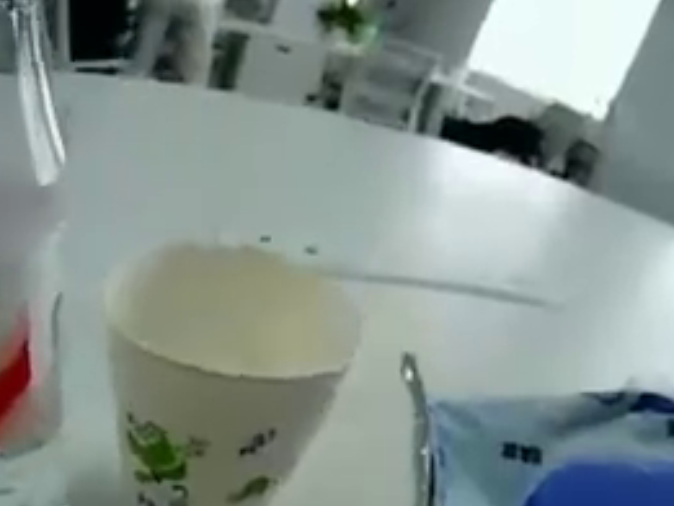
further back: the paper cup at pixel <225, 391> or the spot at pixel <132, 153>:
The spot at pixel <132, 153>.
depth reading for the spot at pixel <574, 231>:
0.737 m.
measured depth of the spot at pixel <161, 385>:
0.125 m.
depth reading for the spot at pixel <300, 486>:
0.198 m.
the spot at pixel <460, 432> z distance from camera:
0.163 m.
